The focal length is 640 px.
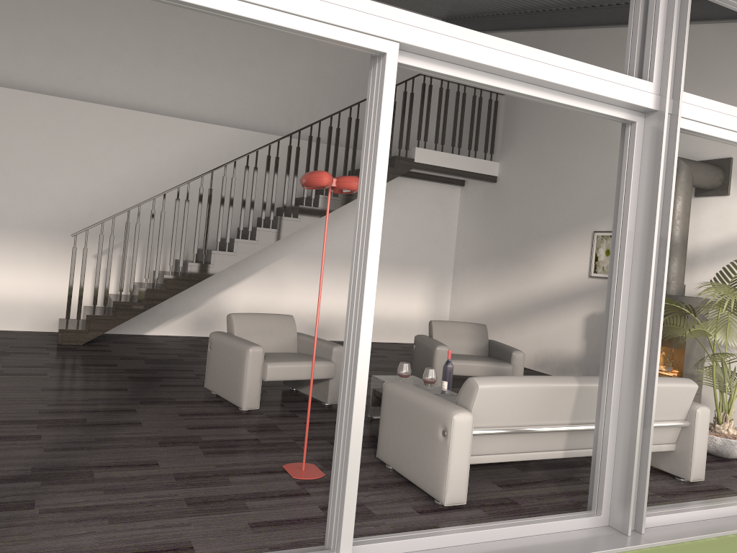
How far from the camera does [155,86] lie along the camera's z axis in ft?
31.5

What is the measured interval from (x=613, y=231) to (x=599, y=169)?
487cm

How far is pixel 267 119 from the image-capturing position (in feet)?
34.0

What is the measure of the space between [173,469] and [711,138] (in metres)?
3.59

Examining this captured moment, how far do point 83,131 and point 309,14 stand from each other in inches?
267

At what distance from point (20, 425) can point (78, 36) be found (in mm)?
6754

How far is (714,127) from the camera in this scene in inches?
139

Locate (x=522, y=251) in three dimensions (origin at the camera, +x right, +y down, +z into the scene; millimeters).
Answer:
(2235, -2, 9233)

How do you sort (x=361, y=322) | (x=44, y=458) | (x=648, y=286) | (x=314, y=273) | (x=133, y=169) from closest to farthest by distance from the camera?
(x=361, y=322)
(x=648, y=286)
(x=44, y=458)
(x=133, y=169)
(x=314, y=273)

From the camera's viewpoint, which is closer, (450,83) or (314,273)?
(314,273)

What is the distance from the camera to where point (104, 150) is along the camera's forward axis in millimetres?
8398

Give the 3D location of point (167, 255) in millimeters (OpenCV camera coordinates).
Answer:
(-2771, 48, 8784)

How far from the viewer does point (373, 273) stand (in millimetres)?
2644

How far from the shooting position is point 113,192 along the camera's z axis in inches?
333

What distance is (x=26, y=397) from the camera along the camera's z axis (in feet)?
16.1

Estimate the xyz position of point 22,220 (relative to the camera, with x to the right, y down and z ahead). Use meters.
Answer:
(-4.35, -0.39, 8.01)

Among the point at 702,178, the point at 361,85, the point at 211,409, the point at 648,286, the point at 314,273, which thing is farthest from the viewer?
the point at 361,85

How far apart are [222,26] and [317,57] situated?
161 centimetres

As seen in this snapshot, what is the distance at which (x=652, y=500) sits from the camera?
3.91 m

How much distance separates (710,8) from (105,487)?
7217 mm

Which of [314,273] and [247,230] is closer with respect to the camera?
[247,230]

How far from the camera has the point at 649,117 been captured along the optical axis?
3379 millimetres
